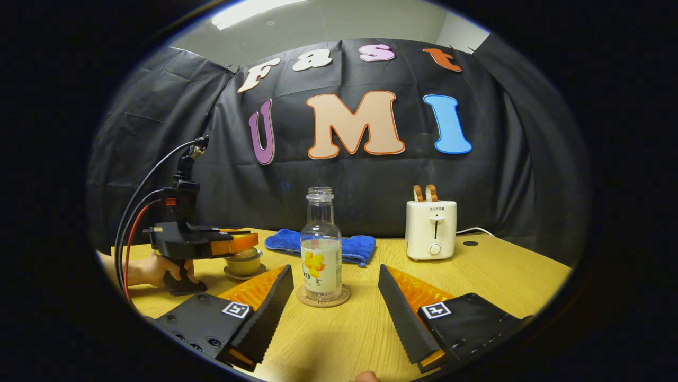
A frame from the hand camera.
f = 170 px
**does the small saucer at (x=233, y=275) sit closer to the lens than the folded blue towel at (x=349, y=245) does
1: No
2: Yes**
2

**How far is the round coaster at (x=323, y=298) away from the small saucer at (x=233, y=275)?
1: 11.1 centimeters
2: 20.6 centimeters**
2

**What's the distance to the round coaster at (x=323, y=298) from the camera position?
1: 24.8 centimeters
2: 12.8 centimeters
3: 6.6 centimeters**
1

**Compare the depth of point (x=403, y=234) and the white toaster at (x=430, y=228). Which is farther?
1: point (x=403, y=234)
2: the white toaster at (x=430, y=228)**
1

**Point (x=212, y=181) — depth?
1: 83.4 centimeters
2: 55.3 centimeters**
1

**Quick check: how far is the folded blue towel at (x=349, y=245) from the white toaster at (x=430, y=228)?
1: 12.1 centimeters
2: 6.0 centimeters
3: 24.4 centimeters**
3

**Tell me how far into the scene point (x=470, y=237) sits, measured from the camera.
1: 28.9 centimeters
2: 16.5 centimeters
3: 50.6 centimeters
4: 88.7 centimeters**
3

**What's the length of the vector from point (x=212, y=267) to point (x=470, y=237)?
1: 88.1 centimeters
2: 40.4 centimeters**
1

